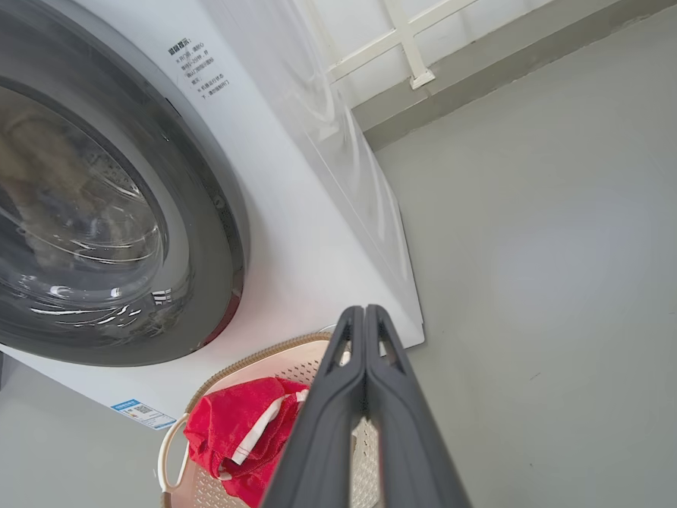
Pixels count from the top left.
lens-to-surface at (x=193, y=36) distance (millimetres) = 325
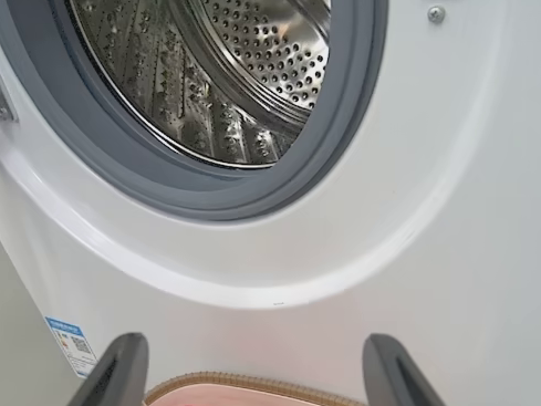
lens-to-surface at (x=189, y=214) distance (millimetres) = 481
